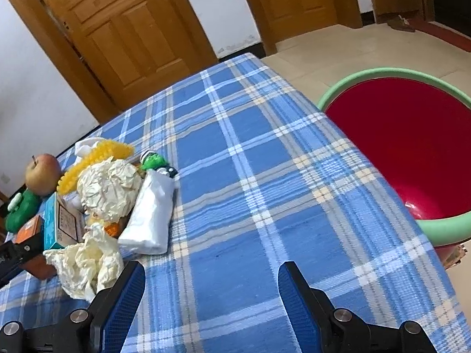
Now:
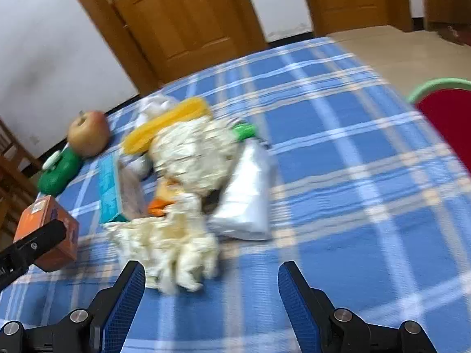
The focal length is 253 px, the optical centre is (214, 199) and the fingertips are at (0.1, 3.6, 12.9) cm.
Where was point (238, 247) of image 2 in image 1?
[147, 261]
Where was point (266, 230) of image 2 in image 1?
[164, 245]
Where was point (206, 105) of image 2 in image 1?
[120, 144]
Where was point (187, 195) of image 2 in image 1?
[96, 224]
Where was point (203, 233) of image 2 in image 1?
[111, 253]
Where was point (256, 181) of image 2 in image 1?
[153, 205]
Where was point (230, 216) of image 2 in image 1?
[131, 237]
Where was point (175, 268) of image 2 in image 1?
[96, 282]
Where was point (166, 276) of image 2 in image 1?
[88, 289]
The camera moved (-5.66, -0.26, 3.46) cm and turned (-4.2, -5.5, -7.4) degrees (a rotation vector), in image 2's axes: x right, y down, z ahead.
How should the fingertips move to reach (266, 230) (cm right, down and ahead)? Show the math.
Same point in image 1: (164, 245)
Lens distortion: small
With the camera's turn undone = (164, 245) rotated by (4.2, 5.5, 7.4) degrees = (185, 220)
Shift in x = 185 - 266 = -81 px
Pixels from centre = 185 - 214 = -29 px
Depth = (focal length · move right - pixels from centre · move ahead) / shift = (253 · (-5.66) - (-29) · 3.46) / (-81) = (-1431.98 - (-100.34)) / (-81) = -1331.64 / (-81) = 16.4 cm
Right of the camera = (x - centre x) · depth / focal length = (266 - 214) · 16.4 / 253 = 3.4 cm
Down from the camera = (y - centre y) · depth / focal length = (230 - 199) · 16.4 / 253 = 2.0 cm
From the fingertips = (right, down, depth) - fingertips = (3.4, 2.0, 16.4) - (0.1, 3.6, 12.9) = (3.3, -1.6, 3.5) cm
Between the fingers? no
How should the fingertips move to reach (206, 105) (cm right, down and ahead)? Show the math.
Same point in image 1: (120, 144)
Lens distortion: too large to triangulate
Estimated depth ≈ 19.2 cm
Right of the camera ≈ -0.6 cm
Down from the camera ≈ -7.5 cm
From the fingertips = (right, down, depth) - fingertips = (-0.6, -7.5, 19.2) - (0.1, 3.6, 12.9) = (-0.7, -11.1, 6.3) cm
Between the fingers? no
